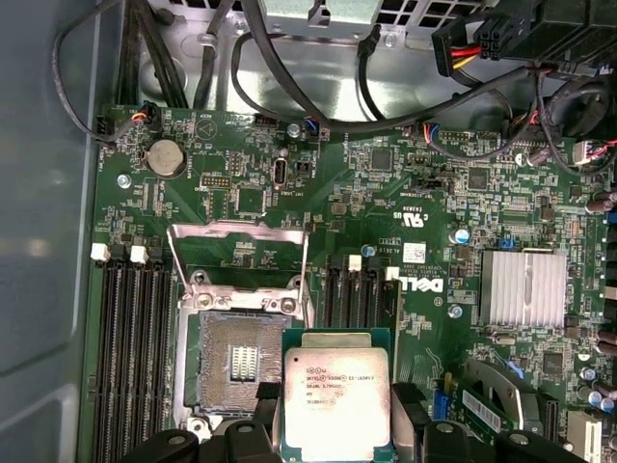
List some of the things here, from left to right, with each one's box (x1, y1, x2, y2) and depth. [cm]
- green expansion card: [79, 109, 612, 462], 21.8 cm
- black RAM slot: [93, 263, 119, 463], 21.2 cm
- black cable: [116, 1, 139, 105], 23.1 cm
- black cable: [132, 0, 189, 108], 22.5 cm
- black RAM slot: [132, 270, 152, 447], 21.3 cm
- black cable: [136, 13, 179, 107], 22.7 cm
- black RAM slot: [149, 268, 171, 435], 21.4 cm
- black cable: [193, 0, 235, 109], 23.2 cm
- black cable: [242, 0, 530, 134], 14.8 cm
- black RAM slot: [324, 257, 344, 327], 20.5 cm
- black RAM slot: [348, 272, 362, 328], 21.4 cm
- black cable: [357, 24, 386, 121], 22.5 cm
- black cable: [428, 72, 542, 161], 21.4 cm
- black cable: [451, 69, 514, 121], 20.6 cm
- silver heatsink: [480, 251, 567, 328], 21.1 cm
- black cable: [535, 79, 617, 177], 21.4 cm

